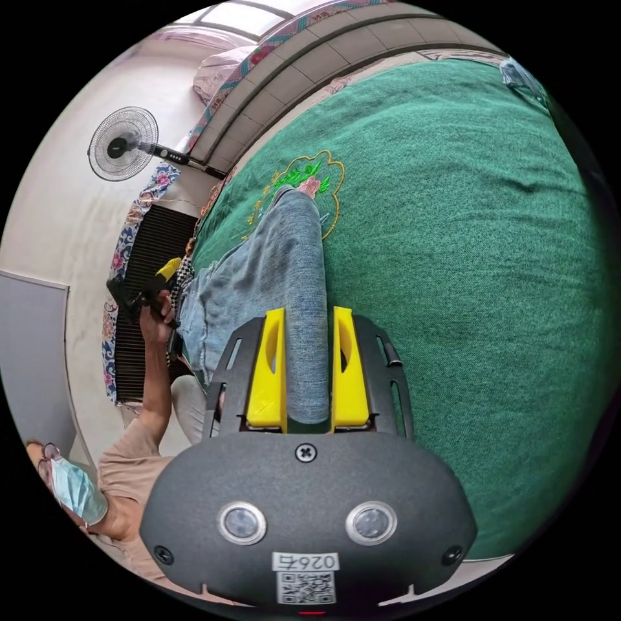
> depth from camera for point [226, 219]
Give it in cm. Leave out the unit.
61.0
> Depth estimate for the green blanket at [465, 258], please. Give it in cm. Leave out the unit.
11.0
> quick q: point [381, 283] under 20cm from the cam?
Yes.
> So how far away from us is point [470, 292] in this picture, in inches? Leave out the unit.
4.2
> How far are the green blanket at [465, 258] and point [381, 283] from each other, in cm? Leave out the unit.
7.8
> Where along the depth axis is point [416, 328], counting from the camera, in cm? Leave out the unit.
13.7
